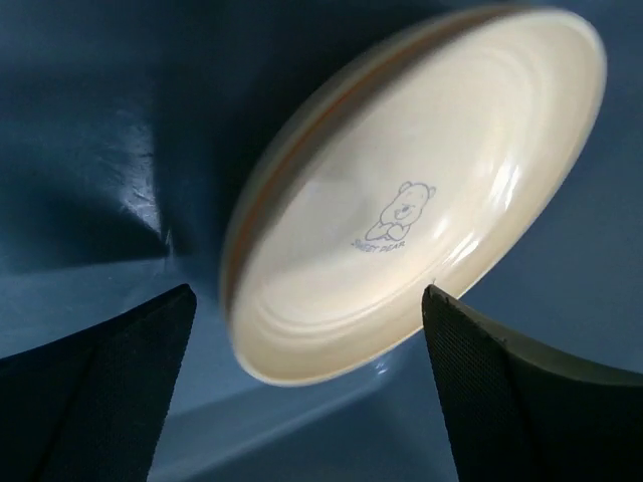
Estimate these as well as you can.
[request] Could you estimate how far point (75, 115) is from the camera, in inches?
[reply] Roughly 4.3 in.
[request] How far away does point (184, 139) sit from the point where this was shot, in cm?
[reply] Roughly 13.1 cm.
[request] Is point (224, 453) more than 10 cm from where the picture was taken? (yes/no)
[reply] Yes.
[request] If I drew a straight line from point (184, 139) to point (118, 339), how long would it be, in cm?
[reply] Roughly 6.9 cm.
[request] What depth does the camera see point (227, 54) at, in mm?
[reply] Roughly 122 mm.
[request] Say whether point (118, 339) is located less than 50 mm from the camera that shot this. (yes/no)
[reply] No.
